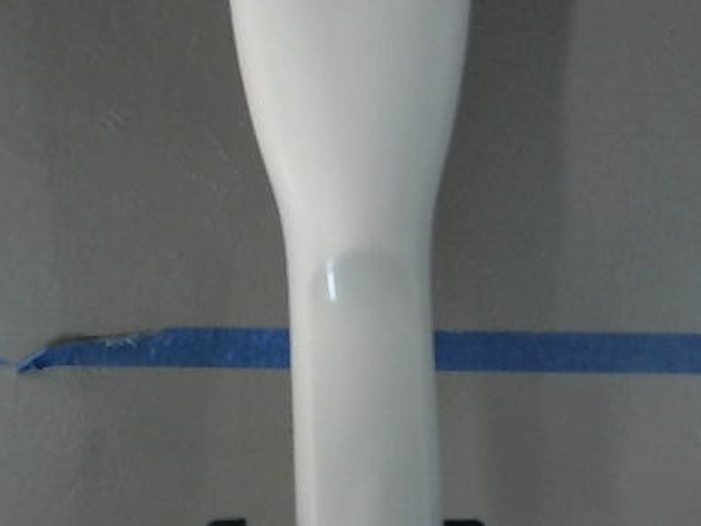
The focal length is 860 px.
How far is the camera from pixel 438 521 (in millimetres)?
142

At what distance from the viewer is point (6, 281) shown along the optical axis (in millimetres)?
186

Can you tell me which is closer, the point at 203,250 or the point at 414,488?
the point at 414,488

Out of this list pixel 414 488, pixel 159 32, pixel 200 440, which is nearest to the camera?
pixel 414 488

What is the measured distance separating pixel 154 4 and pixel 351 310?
3.28 inches

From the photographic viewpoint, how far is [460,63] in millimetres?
149

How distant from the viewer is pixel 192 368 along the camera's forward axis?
19.5 centimetres

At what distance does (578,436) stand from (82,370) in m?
0.118

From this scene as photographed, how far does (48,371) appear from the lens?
0.192 metres

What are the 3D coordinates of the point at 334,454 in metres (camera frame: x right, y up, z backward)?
(-0.003, -0.030, -0.136)

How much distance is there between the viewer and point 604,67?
188mm

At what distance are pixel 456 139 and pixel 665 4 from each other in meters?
0.051

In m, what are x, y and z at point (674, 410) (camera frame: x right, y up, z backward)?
(0.076, -0.035, -0.209)

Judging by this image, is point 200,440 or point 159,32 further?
point 200,440

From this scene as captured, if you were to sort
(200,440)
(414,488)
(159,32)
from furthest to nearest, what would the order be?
(200,440) > (159,32) > (414,488)

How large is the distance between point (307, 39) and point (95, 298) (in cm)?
8.6

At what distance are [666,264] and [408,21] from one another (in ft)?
0.316

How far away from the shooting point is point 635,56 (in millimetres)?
188

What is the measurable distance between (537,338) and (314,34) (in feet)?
0.323

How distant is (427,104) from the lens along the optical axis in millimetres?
140

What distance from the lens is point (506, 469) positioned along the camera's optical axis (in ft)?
0.685

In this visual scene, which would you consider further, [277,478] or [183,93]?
[277,478]

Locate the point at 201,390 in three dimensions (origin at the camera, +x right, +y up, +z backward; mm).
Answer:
(-34, -30, -197)
